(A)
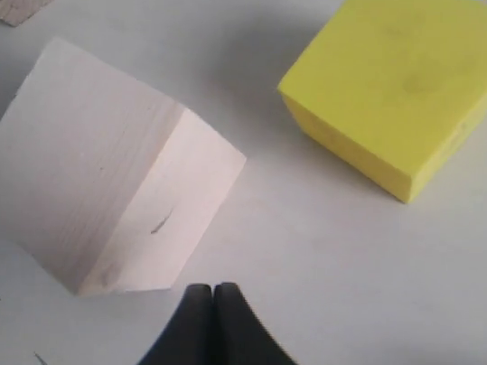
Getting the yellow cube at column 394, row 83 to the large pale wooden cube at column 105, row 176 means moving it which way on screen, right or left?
left
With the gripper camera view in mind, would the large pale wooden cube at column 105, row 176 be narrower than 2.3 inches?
No.
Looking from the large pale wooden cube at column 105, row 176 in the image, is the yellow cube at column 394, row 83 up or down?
up
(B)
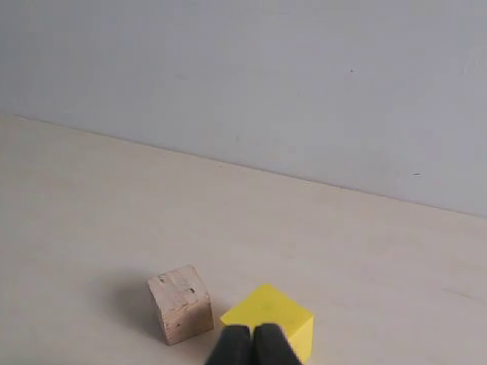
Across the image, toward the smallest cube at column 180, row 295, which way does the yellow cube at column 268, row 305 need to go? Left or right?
left
